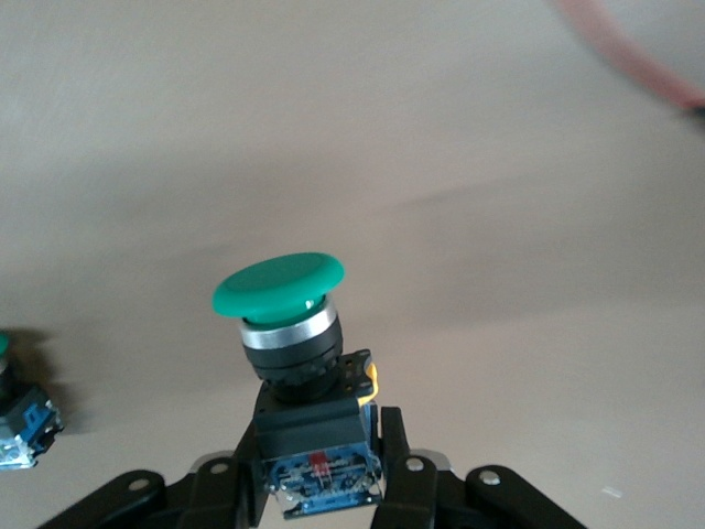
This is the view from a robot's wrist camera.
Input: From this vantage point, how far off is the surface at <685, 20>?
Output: about 19.4 cm
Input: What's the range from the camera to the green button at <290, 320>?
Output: about 12.1 cm
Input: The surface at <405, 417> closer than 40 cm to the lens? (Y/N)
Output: Y
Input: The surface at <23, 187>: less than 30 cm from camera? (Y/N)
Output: Y
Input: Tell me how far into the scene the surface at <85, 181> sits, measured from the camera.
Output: about 21.3 cm
